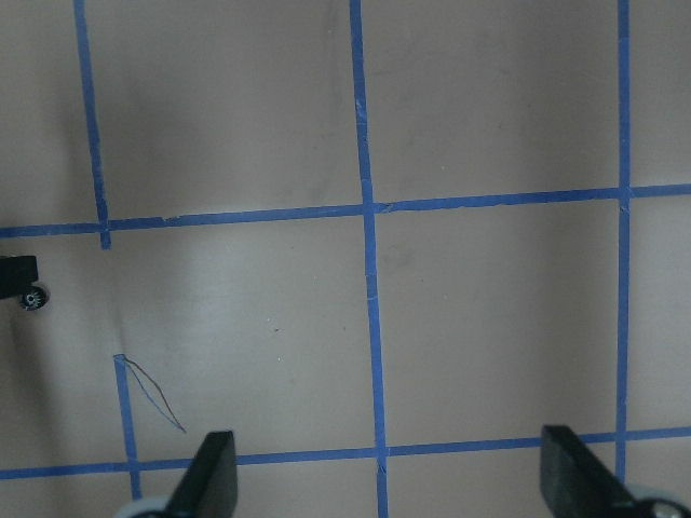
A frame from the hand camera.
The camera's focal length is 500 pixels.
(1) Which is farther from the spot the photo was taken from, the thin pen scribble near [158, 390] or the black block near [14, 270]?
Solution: the thin pen scribble
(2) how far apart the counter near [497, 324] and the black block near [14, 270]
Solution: 0.404 meters
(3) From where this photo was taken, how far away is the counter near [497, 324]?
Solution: 0.482 meters
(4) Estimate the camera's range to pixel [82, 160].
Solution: 0.458 meters
